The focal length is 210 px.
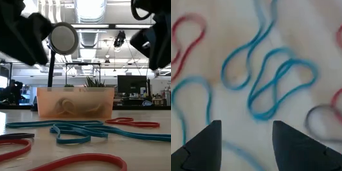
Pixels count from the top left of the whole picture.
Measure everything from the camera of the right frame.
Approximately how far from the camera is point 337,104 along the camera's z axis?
0.636ft

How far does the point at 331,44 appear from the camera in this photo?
8.48 inches

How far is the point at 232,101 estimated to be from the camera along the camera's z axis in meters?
0.20

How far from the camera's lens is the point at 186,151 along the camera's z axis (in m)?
0.07

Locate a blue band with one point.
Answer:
(269, 82)

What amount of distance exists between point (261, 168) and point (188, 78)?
0.377 ft

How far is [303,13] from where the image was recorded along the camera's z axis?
23.1 cm

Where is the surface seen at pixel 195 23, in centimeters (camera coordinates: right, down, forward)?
(-7.2, -7.3, 23.9)

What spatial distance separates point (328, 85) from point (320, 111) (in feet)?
0.08

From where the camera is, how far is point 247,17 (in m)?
0.24

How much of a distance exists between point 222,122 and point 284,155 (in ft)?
0.38

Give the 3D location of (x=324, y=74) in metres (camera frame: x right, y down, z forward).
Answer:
(0.063, -0.010, 0.205)

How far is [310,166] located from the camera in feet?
0.23

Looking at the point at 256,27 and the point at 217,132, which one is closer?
the point at 217,132

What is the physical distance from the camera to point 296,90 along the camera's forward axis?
201mm

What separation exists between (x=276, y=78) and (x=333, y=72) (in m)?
0.05

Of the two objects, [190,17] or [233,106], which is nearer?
[233,106]

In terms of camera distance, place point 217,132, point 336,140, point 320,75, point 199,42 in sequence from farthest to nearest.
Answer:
point 199,42
point 320,75
point 336,140
point 217,132
